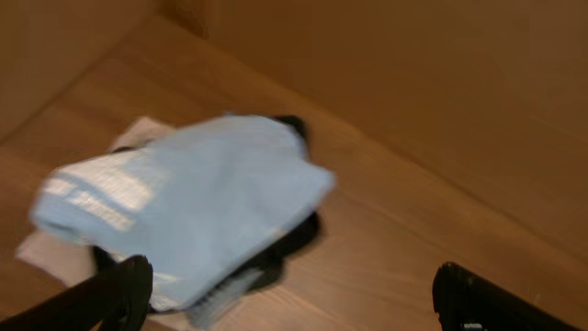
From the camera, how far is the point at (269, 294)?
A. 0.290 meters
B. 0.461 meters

B. 0.461 meters

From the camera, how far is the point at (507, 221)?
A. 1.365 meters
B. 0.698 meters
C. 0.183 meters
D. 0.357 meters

B. 0.698 meters

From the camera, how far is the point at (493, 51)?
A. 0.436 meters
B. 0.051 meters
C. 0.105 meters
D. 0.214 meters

A. 0.436 meters

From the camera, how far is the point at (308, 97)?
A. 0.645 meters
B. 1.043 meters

A. 0.645 meters

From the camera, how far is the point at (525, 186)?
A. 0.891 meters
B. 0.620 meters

B. 0.620 meters

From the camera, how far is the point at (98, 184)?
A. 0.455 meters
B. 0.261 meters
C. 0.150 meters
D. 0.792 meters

B. 0.261 meters

